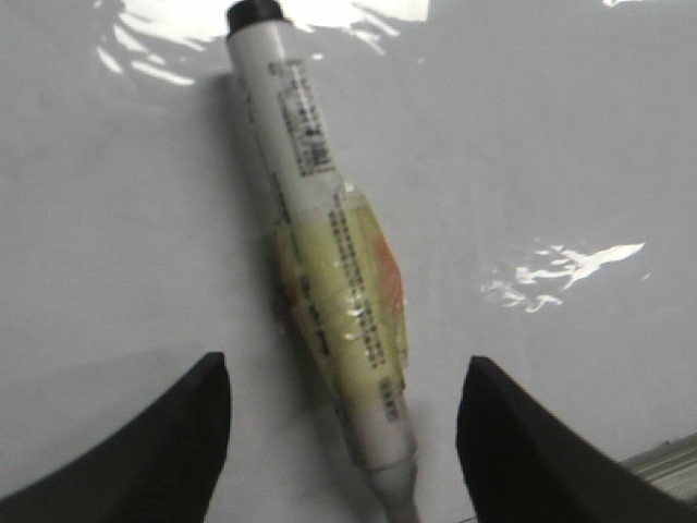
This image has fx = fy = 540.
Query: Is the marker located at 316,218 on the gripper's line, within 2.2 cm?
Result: No.
